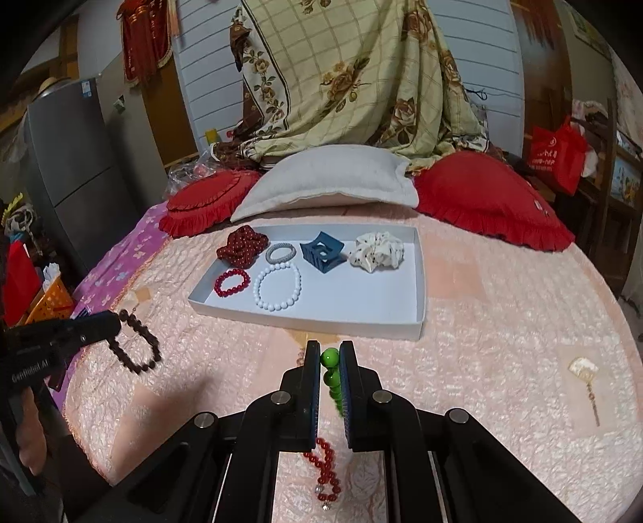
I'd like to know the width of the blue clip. 62 mm
